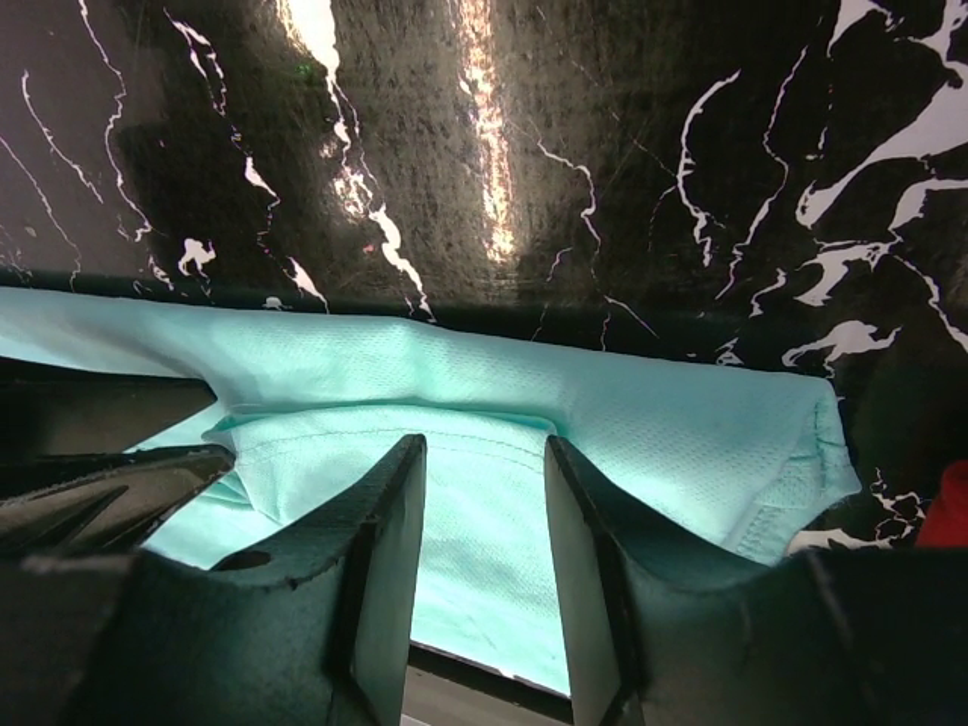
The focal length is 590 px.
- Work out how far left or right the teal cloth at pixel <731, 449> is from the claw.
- 0.06 m to the right
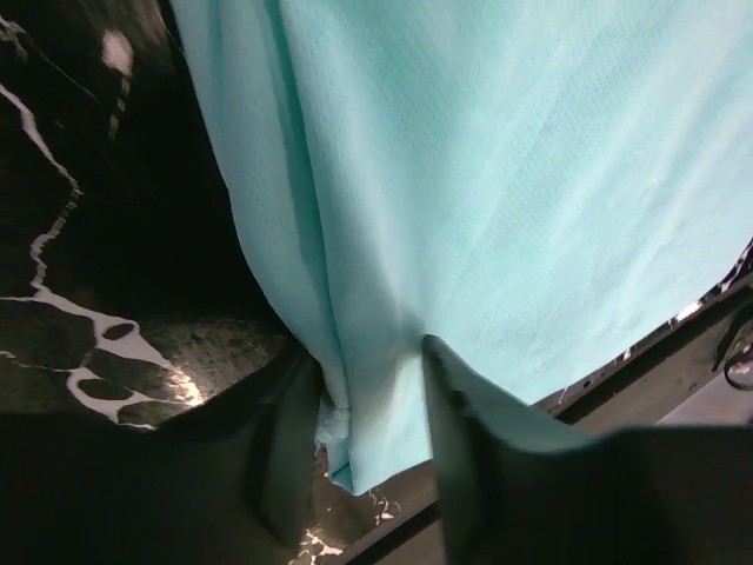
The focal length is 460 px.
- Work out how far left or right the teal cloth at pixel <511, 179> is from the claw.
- 0.04 m to the right
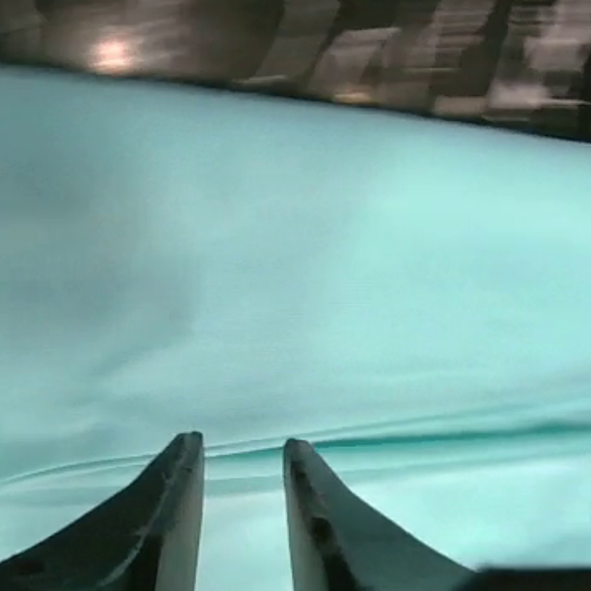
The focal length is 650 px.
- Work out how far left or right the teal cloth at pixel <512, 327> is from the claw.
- 0.10 m to the right
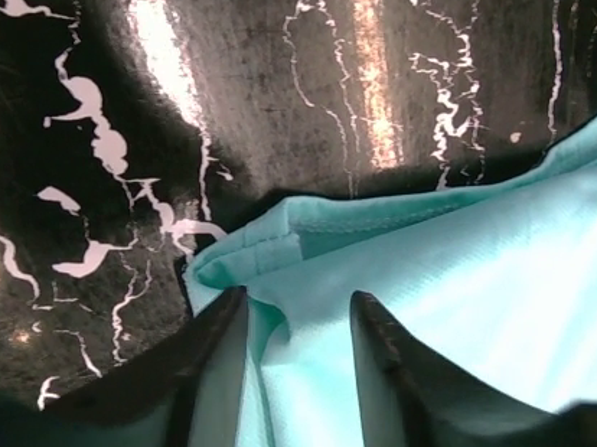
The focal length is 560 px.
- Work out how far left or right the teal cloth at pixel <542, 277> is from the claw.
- 0.09 m to the right
